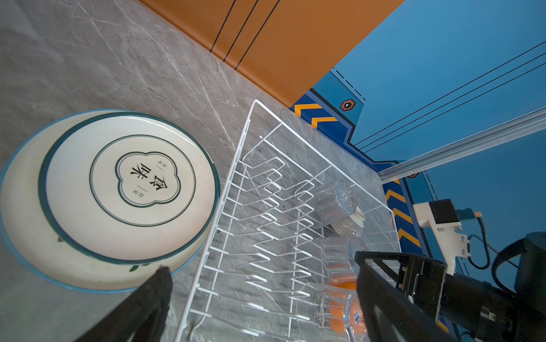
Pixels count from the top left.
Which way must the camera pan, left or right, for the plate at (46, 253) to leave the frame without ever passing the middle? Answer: right
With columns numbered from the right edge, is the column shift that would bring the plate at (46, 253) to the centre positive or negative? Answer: negative
